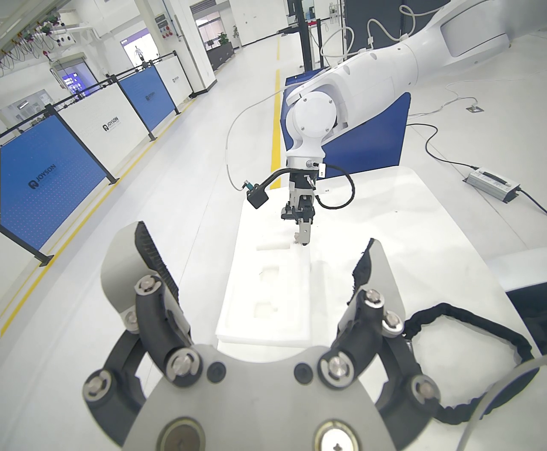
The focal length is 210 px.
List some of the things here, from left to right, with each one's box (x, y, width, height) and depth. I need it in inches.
white partition panel: [60, 85, 87, 86], 117.7 in
blue partition panel: [120, 66, 55, 65], 153.0 in
white partition panel: [155, 56, 37, 50], 185.0 in
white foam block: [216, 208, 95, 139], 18.1 in
green potted plant: [218, 32, 11, 13], 237.0 in
blue partition panel: [281, 73, 130, 105], 27.8 in

